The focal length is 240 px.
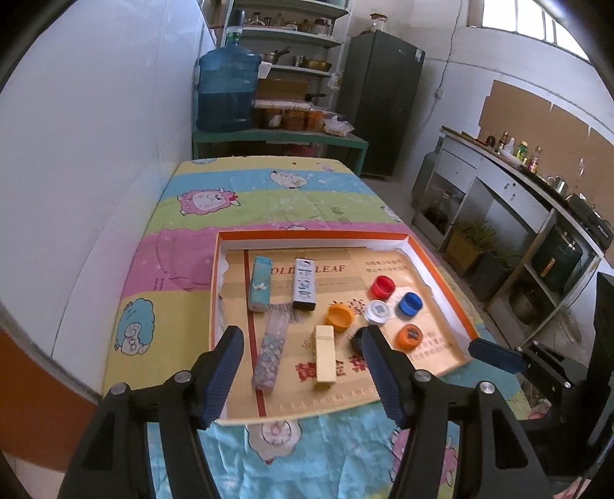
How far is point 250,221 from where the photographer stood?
37.2 centimetres

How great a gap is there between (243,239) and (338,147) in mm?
2161

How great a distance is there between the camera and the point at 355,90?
5.088 feet

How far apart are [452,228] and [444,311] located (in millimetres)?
1211

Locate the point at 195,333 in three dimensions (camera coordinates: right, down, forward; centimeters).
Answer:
(-11.0, 6.7, 21.6)

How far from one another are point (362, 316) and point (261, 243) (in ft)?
0.526

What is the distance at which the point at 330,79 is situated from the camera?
153.1 cm

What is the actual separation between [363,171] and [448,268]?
130.8 centimetres

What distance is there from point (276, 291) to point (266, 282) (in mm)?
17

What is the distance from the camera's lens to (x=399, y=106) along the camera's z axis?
64.81 inches

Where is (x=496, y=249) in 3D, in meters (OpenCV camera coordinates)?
(1.101, -0.106, 1.017)

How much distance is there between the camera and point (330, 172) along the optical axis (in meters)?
0.604

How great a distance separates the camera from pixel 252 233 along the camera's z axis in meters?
0.301

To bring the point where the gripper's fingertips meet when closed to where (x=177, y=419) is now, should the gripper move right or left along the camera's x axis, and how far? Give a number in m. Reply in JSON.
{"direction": "left", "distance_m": 0.038}

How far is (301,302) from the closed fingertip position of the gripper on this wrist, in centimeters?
11.5

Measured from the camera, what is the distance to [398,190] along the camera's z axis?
2.036 m

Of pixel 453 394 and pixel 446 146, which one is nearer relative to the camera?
pixel 453 394

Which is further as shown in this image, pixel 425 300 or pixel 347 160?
pixel 347 160

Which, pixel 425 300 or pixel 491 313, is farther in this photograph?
pixel 491 313

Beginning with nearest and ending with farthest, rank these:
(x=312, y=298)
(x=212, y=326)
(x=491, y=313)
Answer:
(x=212, y=326) → (x=312, y=298) → (x=491, y=313)

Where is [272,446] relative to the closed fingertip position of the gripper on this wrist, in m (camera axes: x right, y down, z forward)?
(-0.026, 0.111, 0.021)

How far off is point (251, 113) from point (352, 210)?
75.1cm

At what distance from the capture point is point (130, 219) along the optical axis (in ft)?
0.893

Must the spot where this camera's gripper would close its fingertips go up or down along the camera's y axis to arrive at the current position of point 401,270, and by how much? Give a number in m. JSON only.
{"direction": "up", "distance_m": 0.031}

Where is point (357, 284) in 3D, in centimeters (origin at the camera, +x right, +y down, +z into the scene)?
(6.8, 2.1, 29.7)

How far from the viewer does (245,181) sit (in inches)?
19.05

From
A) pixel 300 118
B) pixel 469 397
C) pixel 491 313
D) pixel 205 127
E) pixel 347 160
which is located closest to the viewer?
pixel 469 397
